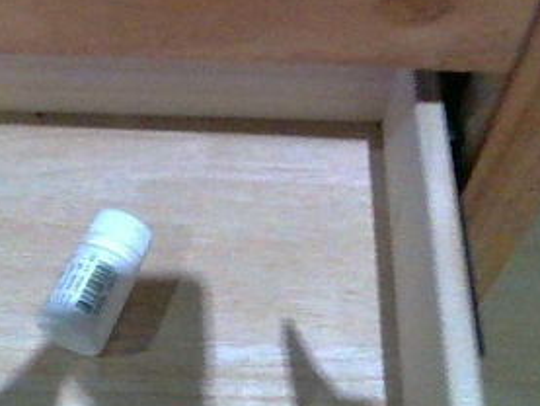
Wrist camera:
the bottle at pixel (78, 313) span across - 1.1 inches
the bottle at pixel (78, 313) end-to-end length - 2.4 inches
the bottle at pixel (78, 313) z distance from camera - 12.0 inches
